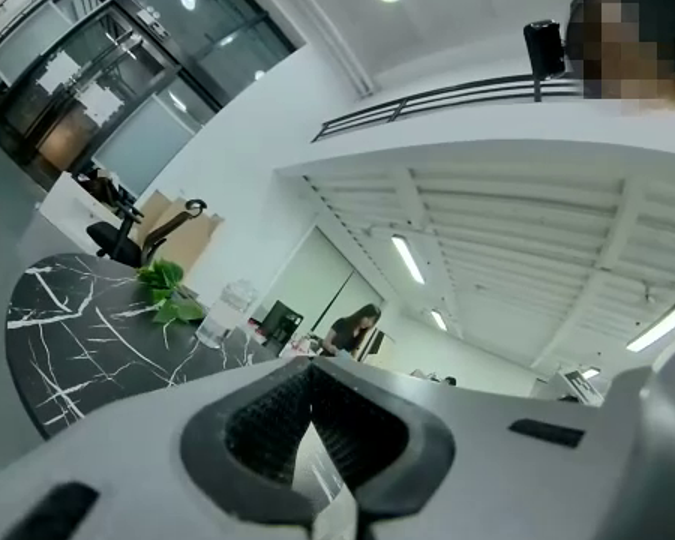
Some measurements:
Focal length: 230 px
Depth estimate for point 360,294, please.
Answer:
approx. 5.7m
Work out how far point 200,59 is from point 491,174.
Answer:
approx. 4.1m
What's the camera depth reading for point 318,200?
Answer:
approx. 3.9m
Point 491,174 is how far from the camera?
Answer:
approx. 1.7m
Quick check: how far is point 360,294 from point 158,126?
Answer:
approx. 5.3m
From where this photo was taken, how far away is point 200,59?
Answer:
approx. 2.2m
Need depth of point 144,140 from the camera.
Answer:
approx. 2.1m
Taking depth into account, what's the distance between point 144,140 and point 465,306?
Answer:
approx. 6.1m
